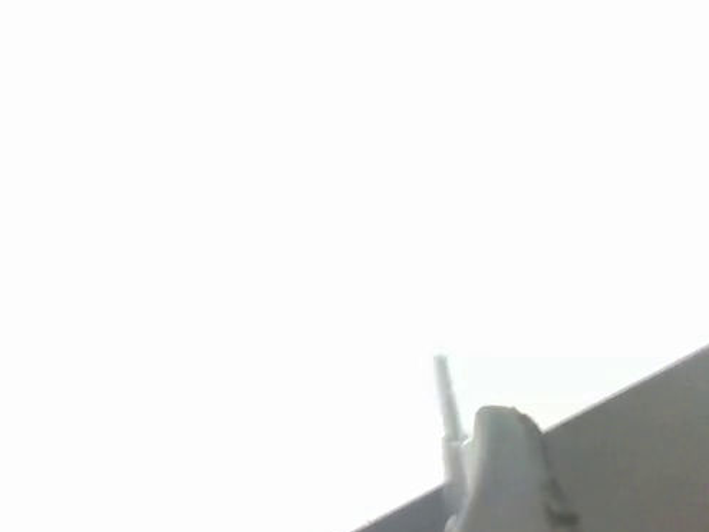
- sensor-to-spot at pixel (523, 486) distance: 0.087 m
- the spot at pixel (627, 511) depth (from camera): 0.352 m
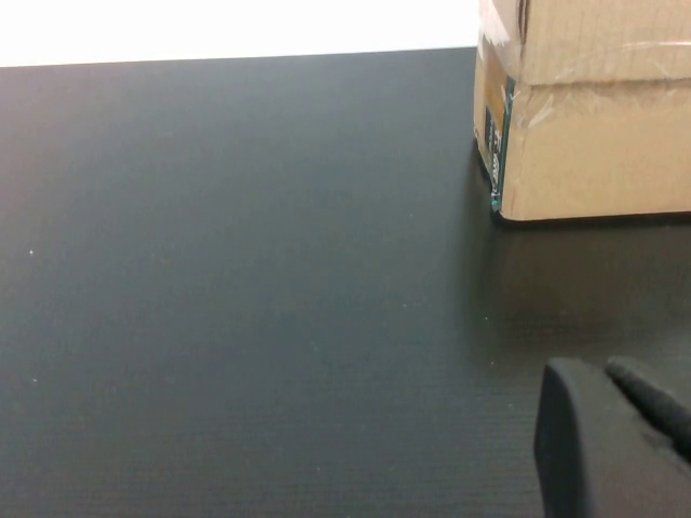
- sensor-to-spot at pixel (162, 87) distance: 0.496 m
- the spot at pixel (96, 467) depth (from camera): 0.247 m
